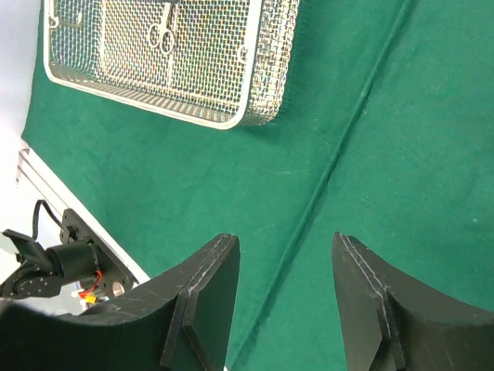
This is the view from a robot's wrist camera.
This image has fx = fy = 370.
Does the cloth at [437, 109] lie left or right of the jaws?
Hmm, right.
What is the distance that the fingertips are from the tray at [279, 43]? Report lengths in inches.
About 8.8 inches straight-line.
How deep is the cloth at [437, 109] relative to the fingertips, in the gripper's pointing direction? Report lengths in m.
0.147 metres from the fingertips.
